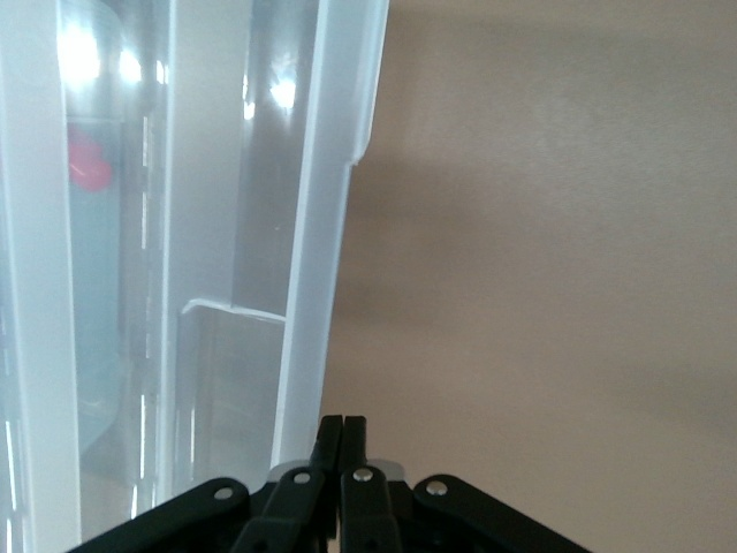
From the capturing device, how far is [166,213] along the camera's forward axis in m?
0.279

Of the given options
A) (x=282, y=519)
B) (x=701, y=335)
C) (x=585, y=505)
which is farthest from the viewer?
(x=585, y=505)

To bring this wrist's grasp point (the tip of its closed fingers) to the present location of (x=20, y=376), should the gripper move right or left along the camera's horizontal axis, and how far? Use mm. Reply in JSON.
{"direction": "left", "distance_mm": 129}

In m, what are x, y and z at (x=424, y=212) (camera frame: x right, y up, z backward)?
(0.036, 0.045, -0.303)

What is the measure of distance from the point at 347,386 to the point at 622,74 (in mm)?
278

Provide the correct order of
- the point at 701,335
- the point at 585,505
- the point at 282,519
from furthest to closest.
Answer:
the point at 585,505
the point at 701,335
the point at 282,519

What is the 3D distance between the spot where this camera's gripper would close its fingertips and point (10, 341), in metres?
0.137

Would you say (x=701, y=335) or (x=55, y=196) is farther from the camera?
(x=701, y=335)

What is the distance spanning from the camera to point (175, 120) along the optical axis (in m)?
0.269

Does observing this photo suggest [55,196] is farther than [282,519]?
Yes

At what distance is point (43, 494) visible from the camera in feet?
0.616

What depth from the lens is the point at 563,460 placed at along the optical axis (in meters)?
0.326

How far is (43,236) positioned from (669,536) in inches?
16.88

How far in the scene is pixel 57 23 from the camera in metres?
0.151

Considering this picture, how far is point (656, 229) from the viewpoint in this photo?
10.87 inches

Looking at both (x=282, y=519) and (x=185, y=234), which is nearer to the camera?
(x=282, y=519)

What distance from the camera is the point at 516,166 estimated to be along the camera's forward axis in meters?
0.284

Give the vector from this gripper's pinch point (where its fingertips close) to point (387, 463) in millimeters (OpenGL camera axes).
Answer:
(23, -80, -172)

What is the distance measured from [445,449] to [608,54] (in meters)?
0.289

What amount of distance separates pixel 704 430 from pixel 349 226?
0.280 m

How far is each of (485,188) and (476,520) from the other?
0.753 ft

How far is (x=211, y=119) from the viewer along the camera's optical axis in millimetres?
266

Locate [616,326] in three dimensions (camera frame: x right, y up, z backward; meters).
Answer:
(0.164, -0.032, -0.295)

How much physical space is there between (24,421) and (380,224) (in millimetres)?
219

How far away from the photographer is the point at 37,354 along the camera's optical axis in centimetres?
17.4

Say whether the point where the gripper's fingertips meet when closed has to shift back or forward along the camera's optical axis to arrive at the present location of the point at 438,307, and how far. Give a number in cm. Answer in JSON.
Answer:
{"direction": "forward", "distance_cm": 15.3}

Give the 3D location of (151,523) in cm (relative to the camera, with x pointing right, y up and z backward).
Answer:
(-4.9, -5.4, -9.8)
